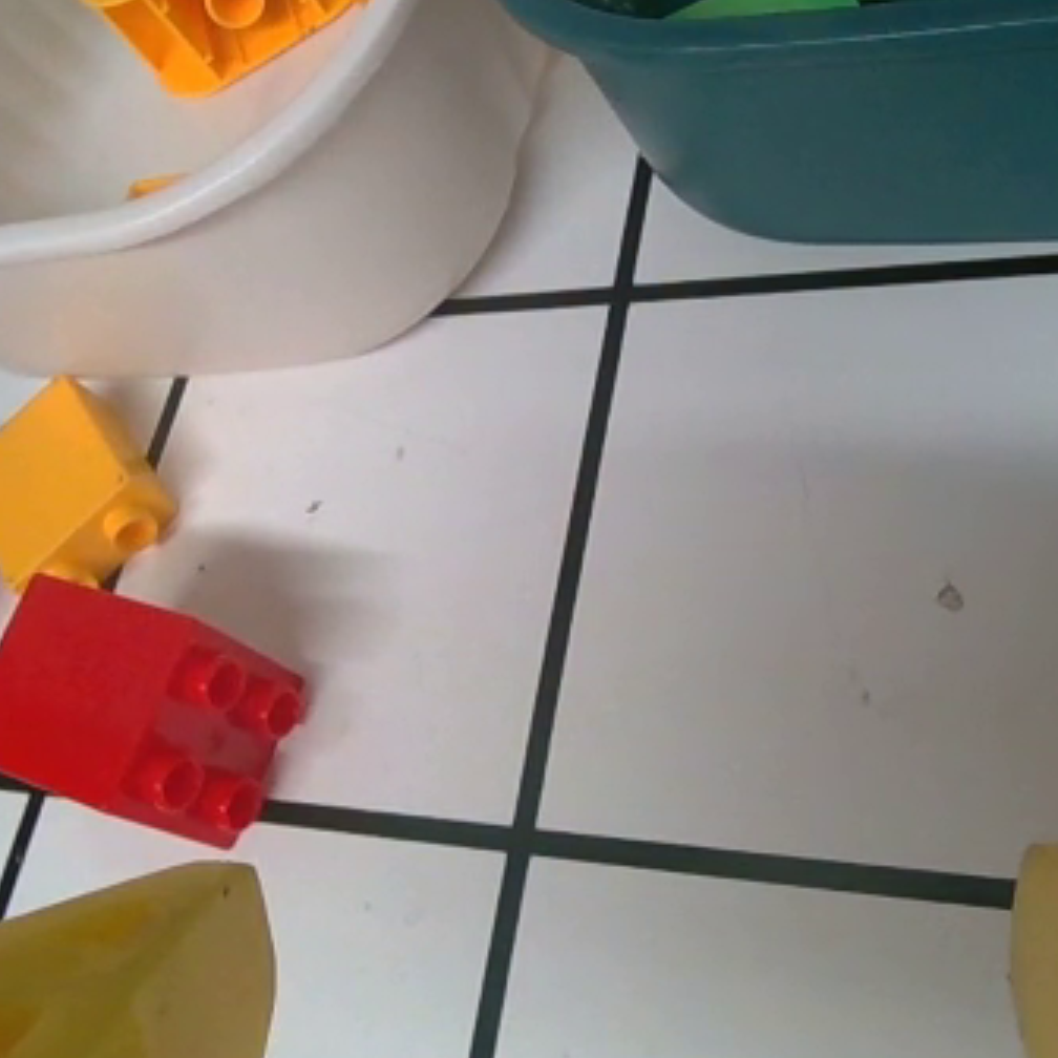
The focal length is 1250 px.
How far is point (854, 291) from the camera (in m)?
0.21
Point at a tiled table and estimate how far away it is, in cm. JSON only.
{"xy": [864, 543], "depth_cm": 19.3}
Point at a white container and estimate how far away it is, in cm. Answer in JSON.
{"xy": [14, 77], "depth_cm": 30.7}
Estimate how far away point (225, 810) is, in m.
0.20
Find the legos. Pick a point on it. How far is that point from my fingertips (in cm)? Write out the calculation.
Where the fingertips would meet: pixel (634, 922), depth: about 9.3 cm
Legos: pixel (121, 710), depth: about 19.1 cm
Ahead = object depth - fingertip depth = 19.1 - 9.3 = 9.8 cm
Right of the fingertips: about -7.7 cm
Down from the fingertips: about 0.4 cm
Straight-line distance = sqrt(ahead^2 + right^2 + down^2) = sqrt(9.8^2 + (-7.7)^2 + 0.4^2) = 12.5 cm
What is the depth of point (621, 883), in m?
0.18
